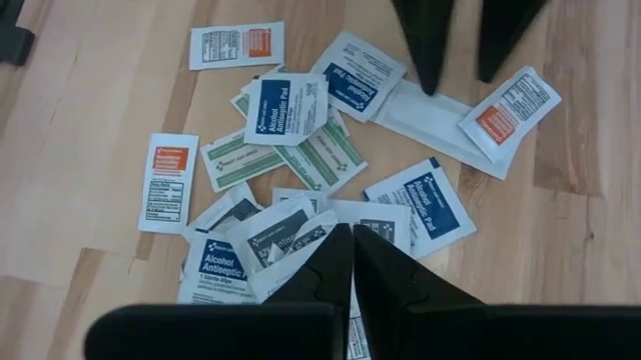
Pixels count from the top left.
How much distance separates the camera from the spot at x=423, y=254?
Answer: Around 18.9 centimetres.
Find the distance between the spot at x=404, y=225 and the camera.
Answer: Around 18.9 centimetres.
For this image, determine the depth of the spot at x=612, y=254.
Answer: Around 18.5 centimetres.
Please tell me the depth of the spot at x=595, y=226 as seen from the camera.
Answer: Around 18.8 centimetres.
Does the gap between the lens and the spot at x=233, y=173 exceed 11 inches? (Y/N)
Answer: N.
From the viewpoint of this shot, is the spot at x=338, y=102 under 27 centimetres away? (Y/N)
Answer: Y.
